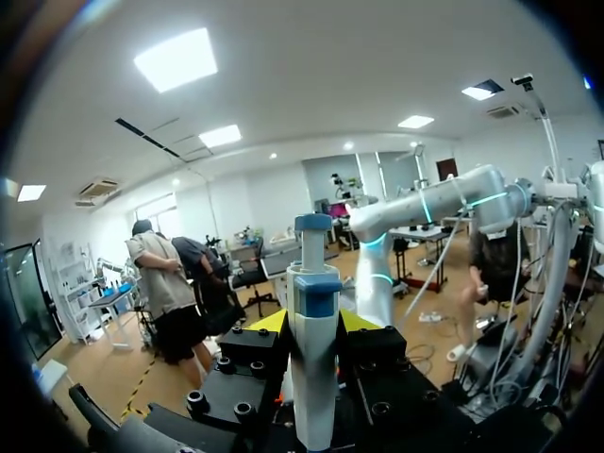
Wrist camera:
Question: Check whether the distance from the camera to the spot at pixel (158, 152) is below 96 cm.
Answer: No

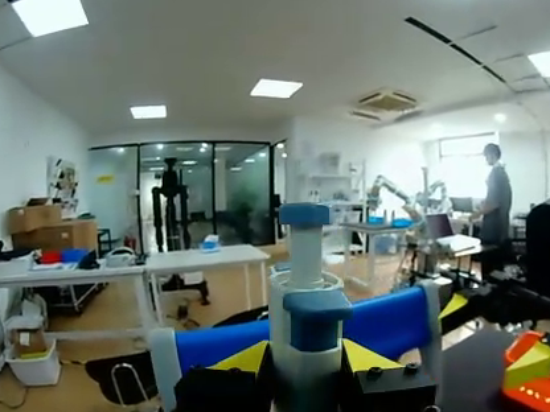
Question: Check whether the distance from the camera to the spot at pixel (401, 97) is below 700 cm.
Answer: Yes

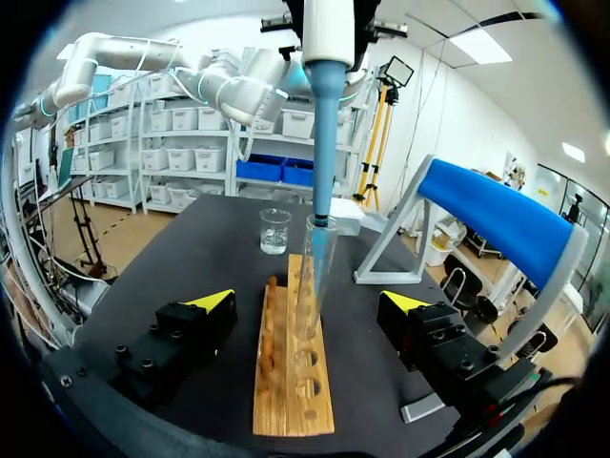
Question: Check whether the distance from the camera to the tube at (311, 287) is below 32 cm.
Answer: Yes

